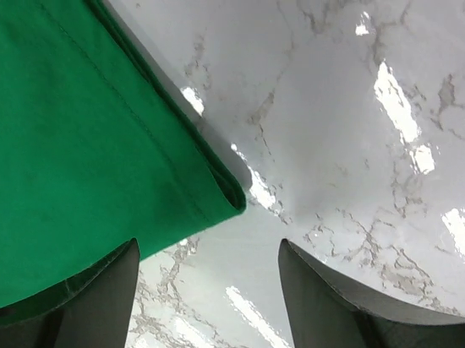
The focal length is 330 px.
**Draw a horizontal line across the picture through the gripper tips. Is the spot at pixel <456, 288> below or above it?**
In the picture, the spot at pixel <456, 288> is below the gripper tips.

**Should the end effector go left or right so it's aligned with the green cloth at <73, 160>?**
From what I can see, left.

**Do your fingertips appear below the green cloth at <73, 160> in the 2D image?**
Yes.

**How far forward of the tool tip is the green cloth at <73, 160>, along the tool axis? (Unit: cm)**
It's 4.9 cm.

